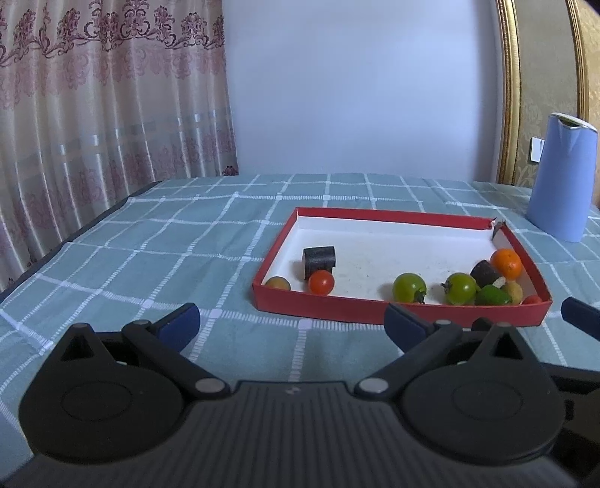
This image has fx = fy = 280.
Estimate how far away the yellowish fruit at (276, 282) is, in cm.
26.8
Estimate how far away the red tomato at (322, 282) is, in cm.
28.0
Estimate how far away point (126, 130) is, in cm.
83.9
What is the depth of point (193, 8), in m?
0.889
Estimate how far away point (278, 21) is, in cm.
95.7
